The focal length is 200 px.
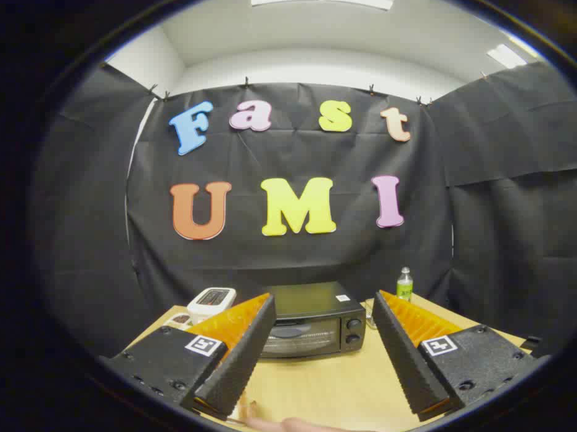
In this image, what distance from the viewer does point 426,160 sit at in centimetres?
94.0

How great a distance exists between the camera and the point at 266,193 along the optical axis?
933 millimetres

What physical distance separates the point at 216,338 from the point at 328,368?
0.456m

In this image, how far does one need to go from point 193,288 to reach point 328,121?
121.2 centimetres

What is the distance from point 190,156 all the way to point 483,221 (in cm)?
154.6

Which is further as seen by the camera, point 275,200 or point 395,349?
point 275,200

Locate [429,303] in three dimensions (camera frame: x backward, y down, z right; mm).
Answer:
(-582, 401, 542)

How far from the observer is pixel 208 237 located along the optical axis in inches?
33.80

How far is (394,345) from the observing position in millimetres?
75

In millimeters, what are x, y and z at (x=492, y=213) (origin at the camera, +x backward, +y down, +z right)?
(-592, -26, 960)

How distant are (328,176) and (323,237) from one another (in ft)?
1.140

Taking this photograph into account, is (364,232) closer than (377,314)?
No

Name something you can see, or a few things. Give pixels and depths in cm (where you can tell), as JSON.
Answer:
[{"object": "black toaster oven", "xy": [312, 320], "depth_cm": 37.4}, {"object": "wooden desk", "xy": [327, 388]}]

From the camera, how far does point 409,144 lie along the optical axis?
972 millimetres

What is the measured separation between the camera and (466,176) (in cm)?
75.1

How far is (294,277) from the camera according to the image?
0.845 meters

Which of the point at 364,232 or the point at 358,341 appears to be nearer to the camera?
the point at 358,341

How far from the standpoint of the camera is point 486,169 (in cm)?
61.1
